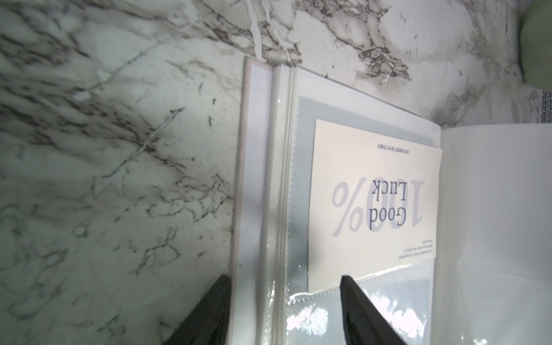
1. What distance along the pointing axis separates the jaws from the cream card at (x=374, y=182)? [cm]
5.0 cm.
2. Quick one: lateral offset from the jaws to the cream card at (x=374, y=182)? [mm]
Right by 61 mm.
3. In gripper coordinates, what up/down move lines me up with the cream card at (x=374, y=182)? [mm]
Up by 27 mm.
